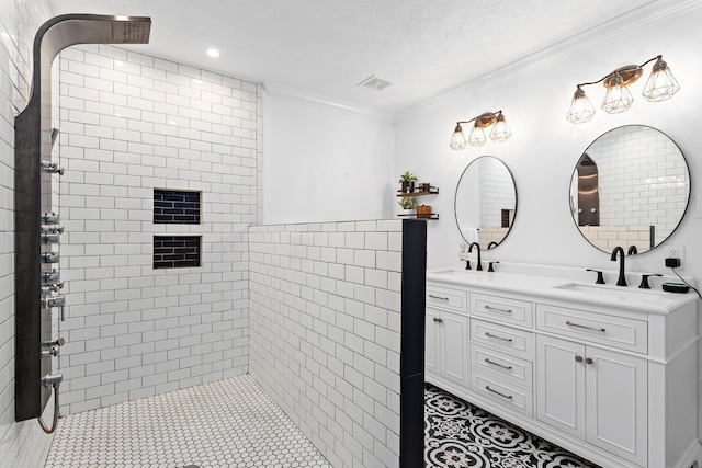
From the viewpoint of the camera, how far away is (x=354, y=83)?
135 inches

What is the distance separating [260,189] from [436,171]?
1846mm

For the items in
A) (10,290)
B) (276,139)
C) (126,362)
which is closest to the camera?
(10,290)

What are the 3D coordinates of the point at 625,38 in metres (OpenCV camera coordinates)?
(1.83, -1.30, 2.32)

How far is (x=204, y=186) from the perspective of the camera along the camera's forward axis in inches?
120

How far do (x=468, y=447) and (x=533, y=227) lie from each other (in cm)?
172

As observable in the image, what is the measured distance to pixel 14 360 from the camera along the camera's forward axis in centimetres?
137

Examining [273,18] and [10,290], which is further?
[273,18]

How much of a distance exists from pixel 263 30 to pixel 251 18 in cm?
15

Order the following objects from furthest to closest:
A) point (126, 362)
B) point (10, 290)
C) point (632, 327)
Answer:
1. point (126, 362)
2. point (632, 327)
3. point (10, 290)

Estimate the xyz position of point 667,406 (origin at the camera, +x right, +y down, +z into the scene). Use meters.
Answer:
(1.52, 0.83, 1.67)

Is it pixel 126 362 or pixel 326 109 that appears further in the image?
pixel 326 109

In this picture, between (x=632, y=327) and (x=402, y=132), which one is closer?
(x=632, y=327)

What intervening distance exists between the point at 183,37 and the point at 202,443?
281 cm

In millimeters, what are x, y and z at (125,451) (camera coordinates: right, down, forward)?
(-1358, 1308, 2098)

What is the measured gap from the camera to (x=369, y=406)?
166cm

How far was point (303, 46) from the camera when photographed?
2725 millimetres

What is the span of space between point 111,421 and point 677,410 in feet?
11.3

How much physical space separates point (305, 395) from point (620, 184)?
253cm

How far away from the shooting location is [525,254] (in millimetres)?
2883

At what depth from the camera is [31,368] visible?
140 cm

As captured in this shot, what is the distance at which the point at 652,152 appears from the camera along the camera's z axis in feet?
7.29

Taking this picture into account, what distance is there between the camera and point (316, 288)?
83.0 inches
